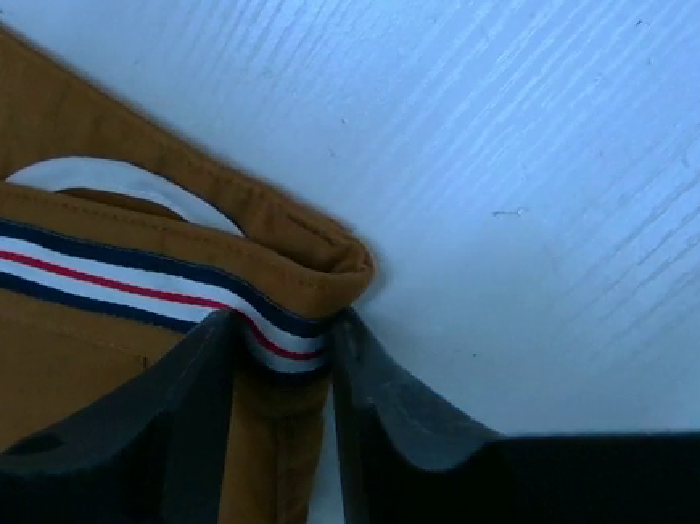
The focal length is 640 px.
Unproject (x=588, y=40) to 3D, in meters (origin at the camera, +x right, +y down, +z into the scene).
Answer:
(0.045, -0.042, 0.121)

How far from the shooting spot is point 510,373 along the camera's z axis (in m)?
0.145

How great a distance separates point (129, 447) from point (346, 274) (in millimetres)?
69

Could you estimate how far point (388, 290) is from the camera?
144mm

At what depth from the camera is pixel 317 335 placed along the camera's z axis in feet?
0.464

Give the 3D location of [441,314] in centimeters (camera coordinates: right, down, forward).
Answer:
(2.0, 1.2, 14.4)

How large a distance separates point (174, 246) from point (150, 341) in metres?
0.026

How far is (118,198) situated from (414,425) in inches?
3.65

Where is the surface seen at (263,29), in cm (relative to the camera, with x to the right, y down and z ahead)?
(-1.8, -4.9, 13.1)

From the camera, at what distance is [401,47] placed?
0.128m

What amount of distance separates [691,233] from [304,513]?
4.39 inches

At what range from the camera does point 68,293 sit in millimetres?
152

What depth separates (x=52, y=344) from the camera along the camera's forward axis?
0.160m

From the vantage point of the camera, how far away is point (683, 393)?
140 millimetres

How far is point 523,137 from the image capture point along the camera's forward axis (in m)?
0.129

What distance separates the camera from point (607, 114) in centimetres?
12.5

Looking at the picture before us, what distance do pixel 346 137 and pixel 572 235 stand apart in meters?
0.051

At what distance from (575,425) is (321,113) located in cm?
8.9
